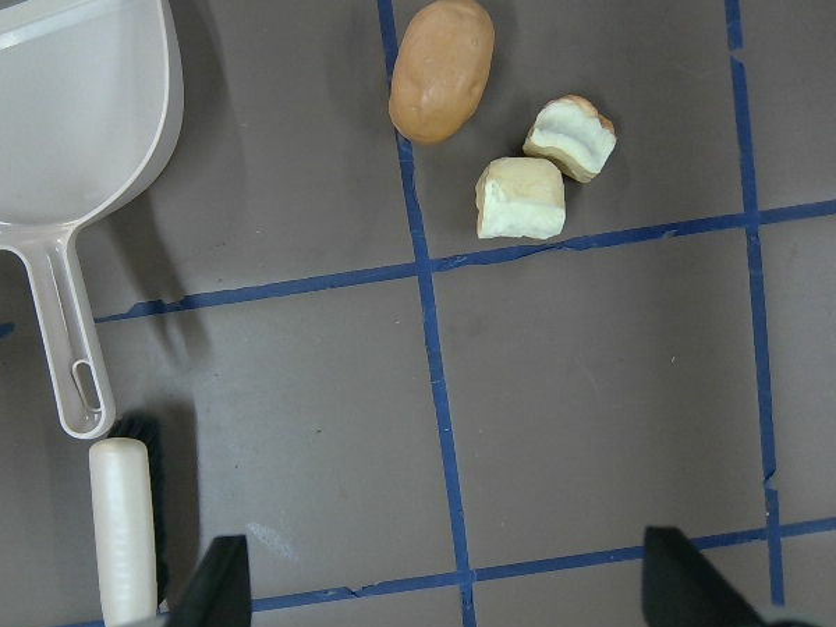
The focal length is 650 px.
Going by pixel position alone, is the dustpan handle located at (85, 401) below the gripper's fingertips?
no

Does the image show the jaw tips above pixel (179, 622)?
yes

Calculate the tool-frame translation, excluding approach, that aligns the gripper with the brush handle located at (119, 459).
192 mm left and 67 mm down

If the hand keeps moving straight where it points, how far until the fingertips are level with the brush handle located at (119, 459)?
257 mm

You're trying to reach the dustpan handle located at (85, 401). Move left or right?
left

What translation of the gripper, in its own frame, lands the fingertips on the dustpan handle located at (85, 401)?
200 mm left, 23 mm down and 232 mm forward

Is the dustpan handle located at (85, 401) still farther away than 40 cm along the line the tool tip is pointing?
no

